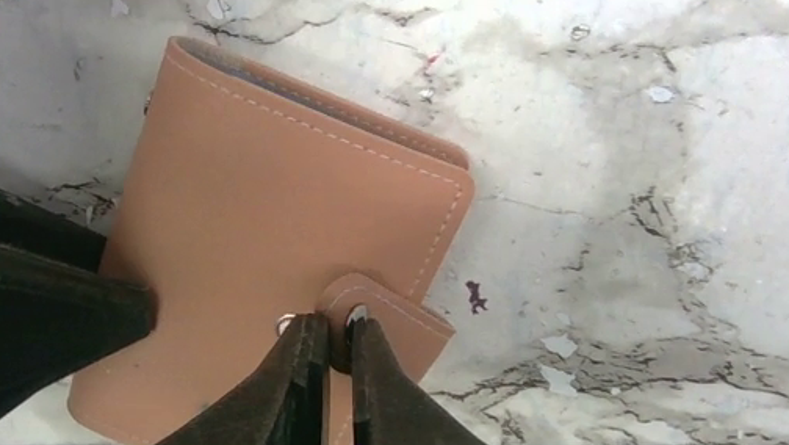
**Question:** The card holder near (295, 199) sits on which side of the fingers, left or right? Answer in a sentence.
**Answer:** Aligning the TCP with the card holder near (295, 199) requires a shift to the left.

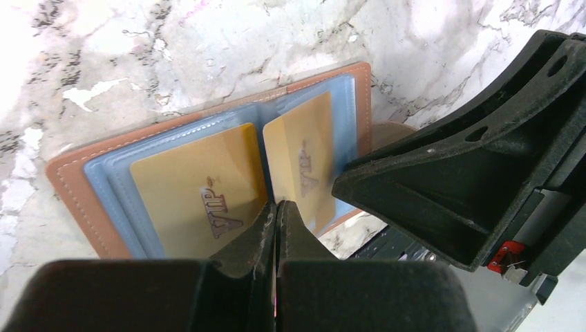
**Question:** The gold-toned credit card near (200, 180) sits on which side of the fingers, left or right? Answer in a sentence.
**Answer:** Aligning the TCP with the gold-toned credit card near (200, 180) requires a shift to the left.

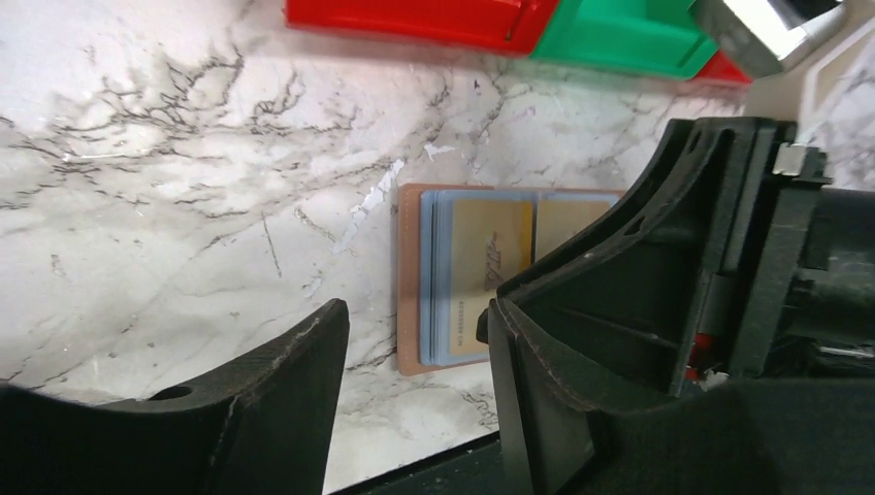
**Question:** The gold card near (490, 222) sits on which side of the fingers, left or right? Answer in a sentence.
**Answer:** Aligning the TCP with the gold card near (490, 222) requires a shift to the right.

